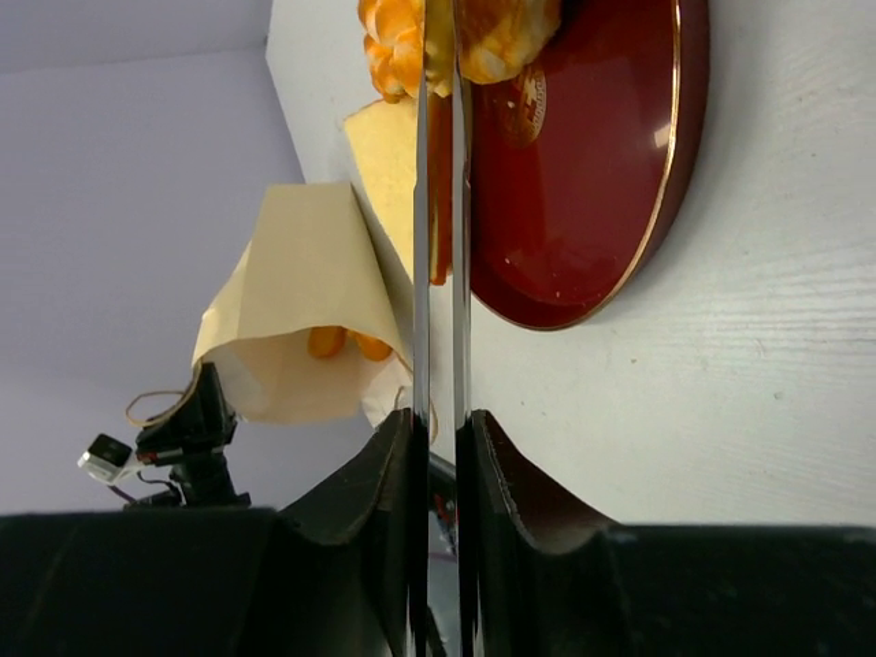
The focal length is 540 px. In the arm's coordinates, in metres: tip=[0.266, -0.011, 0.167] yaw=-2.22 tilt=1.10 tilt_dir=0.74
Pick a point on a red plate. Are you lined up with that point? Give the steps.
Red plate: at (589, 140)
Where the gripper would land if lowered straight down: (814, 260)
Offset right in the picture ≈ -0.129 m
Offset up in the picture ≈ 0.003 m
Picture right, in the arm's axes = (cos(yaw), sin(yaw)) = (cos(-2.22), sin(-2.22)) = (-0.605, -0.797)
Picture up, in the arm's axes = (-sin(yaw), cos(yaw)) = (0.797, -0.605)
Move = offset right · picture right + offset up · picture up = -0.129 · (-0.605, -0.797) + 0.003 · (0.797, -0.605) = (0.080, 0.101) m
Target = tip + move = (0.266, -0.011) + (0.080, 0.101) = (0.346, 0.090) m
Length of the move = √(0.080² + 0.101²) = 0.129 m
Lined up (within 0.02 m)? 0.129 ≥ 0.02, so no
